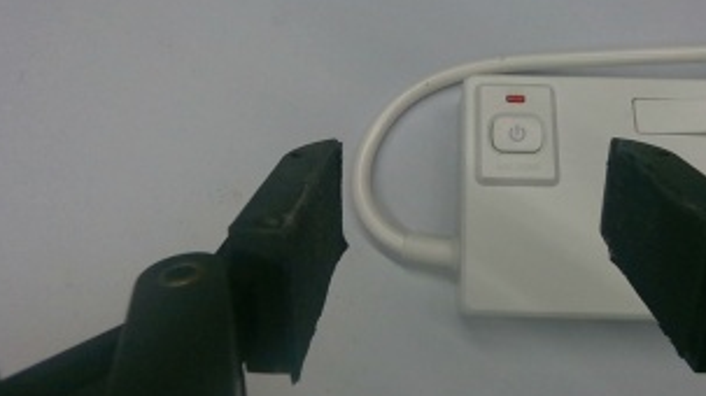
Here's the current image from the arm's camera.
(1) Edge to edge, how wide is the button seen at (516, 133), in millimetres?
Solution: 17 millimetres.
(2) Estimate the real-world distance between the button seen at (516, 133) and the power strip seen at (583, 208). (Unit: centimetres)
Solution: 3.5 centimetres.
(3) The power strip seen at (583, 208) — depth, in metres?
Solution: 0.174 metres.
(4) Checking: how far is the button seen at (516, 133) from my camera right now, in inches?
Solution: 7.1 inches.
